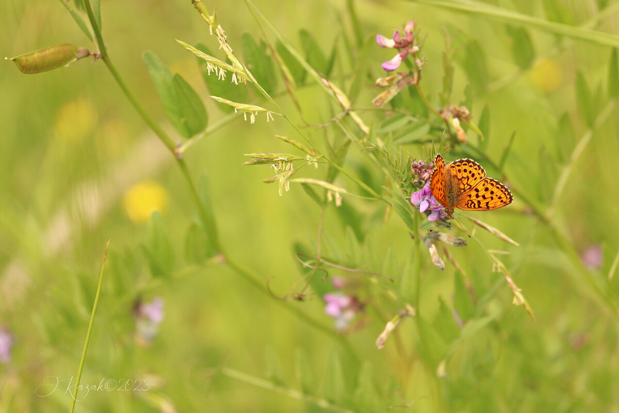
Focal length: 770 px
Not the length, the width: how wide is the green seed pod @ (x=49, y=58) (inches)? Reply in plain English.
Just about 0.3 inches.
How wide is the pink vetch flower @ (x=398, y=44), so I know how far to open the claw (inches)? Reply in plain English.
Roughly 0.6 inches.
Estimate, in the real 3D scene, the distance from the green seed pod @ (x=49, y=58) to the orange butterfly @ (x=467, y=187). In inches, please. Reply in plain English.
roughly 5.6 inches
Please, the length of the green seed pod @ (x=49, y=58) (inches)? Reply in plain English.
Roughly 1.1 inches.
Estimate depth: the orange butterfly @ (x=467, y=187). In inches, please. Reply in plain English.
Depth: 9.8 inches.
